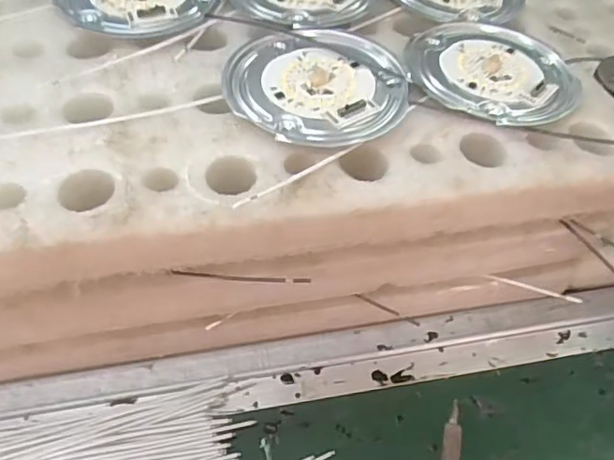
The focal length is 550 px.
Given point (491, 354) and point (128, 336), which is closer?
point (128, 336)

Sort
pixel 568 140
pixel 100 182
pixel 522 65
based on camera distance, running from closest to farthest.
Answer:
pixel 100 182
pixel 568 140
pixel 522 65

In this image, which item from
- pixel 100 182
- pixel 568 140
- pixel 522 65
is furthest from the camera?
pixel 522 65

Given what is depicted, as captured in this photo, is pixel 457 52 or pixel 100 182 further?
pixel 457 52

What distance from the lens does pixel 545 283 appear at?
383 millimetres

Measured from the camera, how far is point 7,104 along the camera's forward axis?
30.0 cm

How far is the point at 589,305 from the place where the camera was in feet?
1.276

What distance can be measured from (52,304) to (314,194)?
0.476 ft

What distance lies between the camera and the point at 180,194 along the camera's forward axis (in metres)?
0.265

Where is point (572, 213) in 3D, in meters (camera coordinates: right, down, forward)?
(0.155, -0.010, 0.318)

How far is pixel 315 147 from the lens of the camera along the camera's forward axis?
0.945 ft

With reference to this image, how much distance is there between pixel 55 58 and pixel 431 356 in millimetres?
300

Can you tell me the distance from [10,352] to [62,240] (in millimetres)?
121

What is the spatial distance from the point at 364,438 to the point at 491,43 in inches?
10.35

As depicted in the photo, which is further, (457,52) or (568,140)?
(457,52)

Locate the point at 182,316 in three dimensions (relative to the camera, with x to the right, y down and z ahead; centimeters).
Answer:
(-7.2, 5.0, 32.0)

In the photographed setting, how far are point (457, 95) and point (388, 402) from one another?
192mm

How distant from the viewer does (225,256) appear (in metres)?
0.276

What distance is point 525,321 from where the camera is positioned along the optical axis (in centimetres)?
37.8

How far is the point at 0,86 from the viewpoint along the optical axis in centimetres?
31.1

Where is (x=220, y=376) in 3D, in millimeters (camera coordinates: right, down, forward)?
(-54, 91, 343)

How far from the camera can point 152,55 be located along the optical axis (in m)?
0.329

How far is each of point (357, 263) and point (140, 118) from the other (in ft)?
0.467
